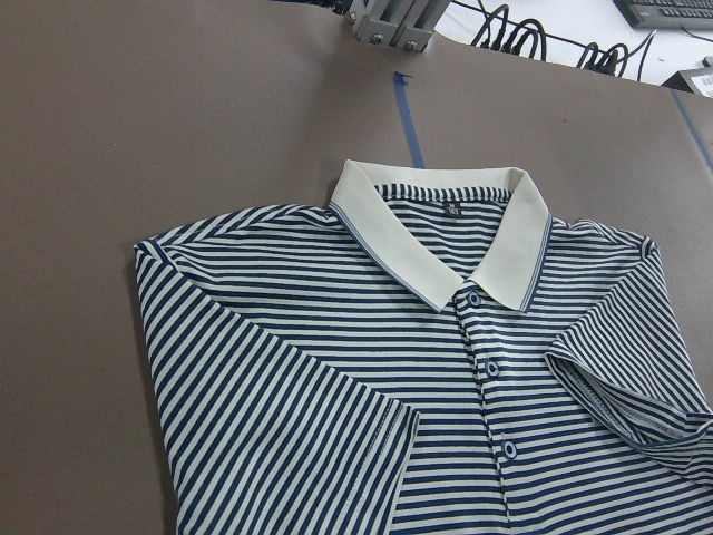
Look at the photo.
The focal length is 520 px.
the spot at 199,447 depth (from camera) (centimetres) = 25.2
camera-to-spot at 388,276 distance (centimetres) = 34.1
range the spot at 146,278 to the spot at 199,447 (centimetres) = 9.1
the spot at 152,66 z-depth (centimetres) = 34.2
camera-to-spot at 497,245 distance (centimetres) = 38.8
extra depth of the spot at 694,137 over the spot at 225,339 (centimetres) = 32.0
